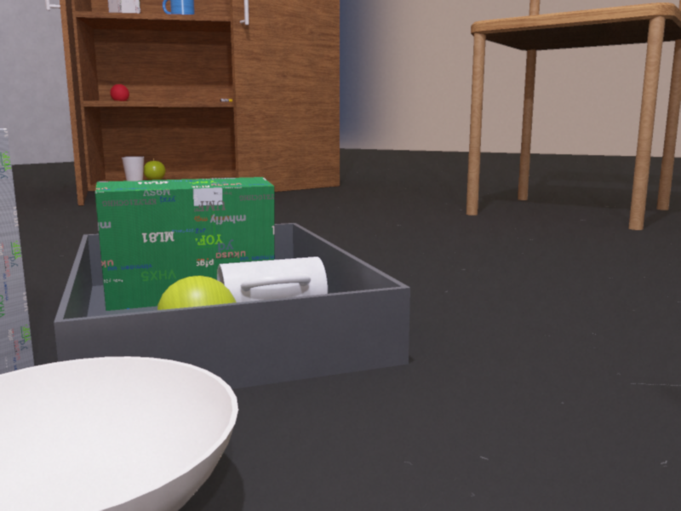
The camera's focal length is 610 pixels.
depth of the box seen at <179, 232>
(Unit: cm) Answer: 73.3 centimetres
depth from camera for pixel <586, 44>
(Unit: cm) Answer: 162.1 centimetres
Do you think pixel <619, 221> or pixel <99, 280> is closer to the camera? Answer: pixel <99, 280>
Pixel <432, 238> is it farther from camera than pixel <121, 488>? Answer: yes
What's the camera's distance to pixel <127, 202> (cm)? Answer: 70.3 centimetres
Depth estimate for pixel <414, 490>, please. (Unit: cm) Answer: 37.7 centimetres
